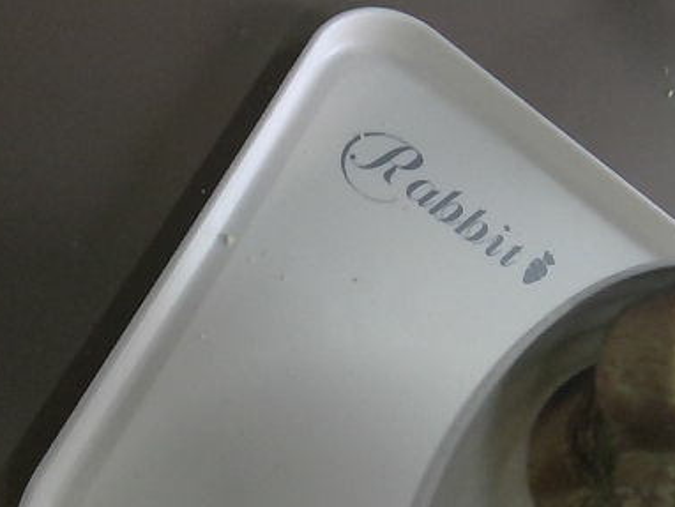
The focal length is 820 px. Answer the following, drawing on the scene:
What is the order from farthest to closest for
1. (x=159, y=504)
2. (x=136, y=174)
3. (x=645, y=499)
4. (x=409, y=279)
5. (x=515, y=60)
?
(x=515, y=60), (x=409, y=279), (x=136, y=174), (x=159, y=504), (x=645, y=499)

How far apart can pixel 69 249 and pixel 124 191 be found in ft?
0.079

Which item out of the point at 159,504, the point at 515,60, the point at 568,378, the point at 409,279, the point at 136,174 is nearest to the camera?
the point at 568,378

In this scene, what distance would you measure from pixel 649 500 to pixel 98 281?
14.9cm

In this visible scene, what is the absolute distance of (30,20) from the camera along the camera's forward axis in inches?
9.47

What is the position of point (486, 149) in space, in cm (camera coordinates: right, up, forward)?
(5.3, 3.7, 29.8)

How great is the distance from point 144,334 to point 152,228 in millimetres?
34

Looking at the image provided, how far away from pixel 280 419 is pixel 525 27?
18.6cm

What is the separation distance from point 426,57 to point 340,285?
89mm

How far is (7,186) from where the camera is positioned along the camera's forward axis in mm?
224

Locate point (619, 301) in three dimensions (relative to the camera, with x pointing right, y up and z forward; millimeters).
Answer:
(69, -12, 203)

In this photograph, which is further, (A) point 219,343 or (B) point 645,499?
(A) point 219,343

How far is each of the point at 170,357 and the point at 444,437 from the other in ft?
0.295

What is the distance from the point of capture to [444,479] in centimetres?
19.5

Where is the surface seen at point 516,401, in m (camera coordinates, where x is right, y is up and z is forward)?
(0.043, -0.036, 0.199)

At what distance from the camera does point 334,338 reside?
25.1 cm

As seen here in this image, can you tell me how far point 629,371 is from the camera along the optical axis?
0.176 meters

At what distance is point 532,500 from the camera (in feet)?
0.616

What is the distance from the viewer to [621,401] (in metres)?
0.175

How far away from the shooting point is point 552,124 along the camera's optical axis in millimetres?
306

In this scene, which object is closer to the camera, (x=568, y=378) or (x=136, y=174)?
(x=568, y=378)

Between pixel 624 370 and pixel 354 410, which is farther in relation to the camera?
pixel 354 410

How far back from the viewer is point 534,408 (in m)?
0.196
